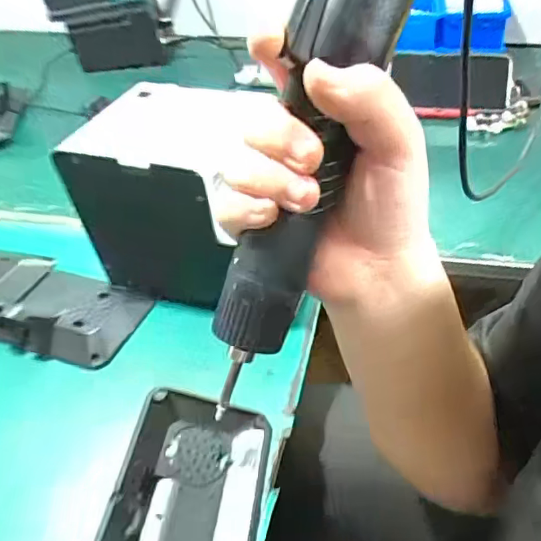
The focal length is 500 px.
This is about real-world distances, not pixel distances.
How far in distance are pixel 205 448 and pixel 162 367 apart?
5.67 inches

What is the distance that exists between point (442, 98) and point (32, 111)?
0.616m

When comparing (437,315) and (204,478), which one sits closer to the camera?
(437,315)

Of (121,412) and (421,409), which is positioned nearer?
(421,409)

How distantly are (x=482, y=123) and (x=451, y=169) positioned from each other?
71 millimetres

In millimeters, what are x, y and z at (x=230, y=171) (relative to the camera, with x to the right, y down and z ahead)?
(-32, -85, 449)

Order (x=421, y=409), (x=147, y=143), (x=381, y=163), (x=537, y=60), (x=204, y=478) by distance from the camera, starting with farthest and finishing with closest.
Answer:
(x=537, y=60), (x=147, y=143), (x=204, y=478), (x=421, y=409), (x=381, y=163)

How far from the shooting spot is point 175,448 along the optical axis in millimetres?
342

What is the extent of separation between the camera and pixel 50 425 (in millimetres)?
465

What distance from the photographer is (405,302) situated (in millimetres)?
235

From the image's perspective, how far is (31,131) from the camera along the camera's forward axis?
31.20 inches

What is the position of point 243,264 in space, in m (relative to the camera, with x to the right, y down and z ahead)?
(-0.010, -0.002, 0.216)

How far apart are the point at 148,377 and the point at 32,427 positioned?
0.102 meters

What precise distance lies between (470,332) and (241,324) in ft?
0.718

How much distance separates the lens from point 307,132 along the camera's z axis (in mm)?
194

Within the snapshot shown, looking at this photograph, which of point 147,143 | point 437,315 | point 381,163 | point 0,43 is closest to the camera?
point 381,163

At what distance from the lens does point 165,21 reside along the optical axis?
0.917 metres

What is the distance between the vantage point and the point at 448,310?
0.252 metres

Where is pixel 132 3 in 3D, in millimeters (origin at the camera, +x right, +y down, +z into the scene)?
(-217, -432, 875)

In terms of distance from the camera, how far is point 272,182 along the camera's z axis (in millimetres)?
457

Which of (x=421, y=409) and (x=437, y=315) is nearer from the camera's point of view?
(x=437, y=315)

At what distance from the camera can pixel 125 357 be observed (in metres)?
0.472

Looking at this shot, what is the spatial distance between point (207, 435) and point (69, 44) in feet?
2.827
